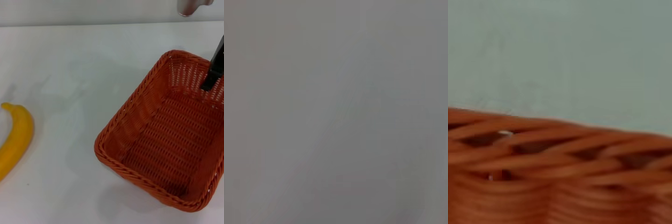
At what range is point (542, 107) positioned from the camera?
0.268m

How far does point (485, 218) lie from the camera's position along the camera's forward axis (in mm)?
199

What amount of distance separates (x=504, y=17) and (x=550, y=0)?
19mm

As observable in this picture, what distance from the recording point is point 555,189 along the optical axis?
187mm

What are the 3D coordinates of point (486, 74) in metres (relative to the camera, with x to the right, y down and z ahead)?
(-0.028, -0.014, 0.271)

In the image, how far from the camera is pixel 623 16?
27.7 cm

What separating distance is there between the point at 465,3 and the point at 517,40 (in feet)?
0.080

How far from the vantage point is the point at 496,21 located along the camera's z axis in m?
0.275

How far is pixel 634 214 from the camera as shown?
192mm

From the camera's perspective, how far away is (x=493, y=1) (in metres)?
0.277

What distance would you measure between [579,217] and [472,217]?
0.031m

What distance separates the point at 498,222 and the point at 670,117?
96 mm

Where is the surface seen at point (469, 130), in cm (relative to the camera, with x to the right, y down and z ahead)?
(-2.3, 0.5, 18.2)

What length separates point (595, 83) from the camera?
270 millimetres

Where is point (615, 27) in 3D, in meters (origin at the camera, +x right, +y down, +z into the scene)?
(0.022, -0.033, 0.276)

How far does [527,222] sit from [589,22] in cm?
10.4

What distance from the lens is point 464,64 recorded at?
27.2cm

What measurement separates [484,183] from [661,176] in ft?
0.155
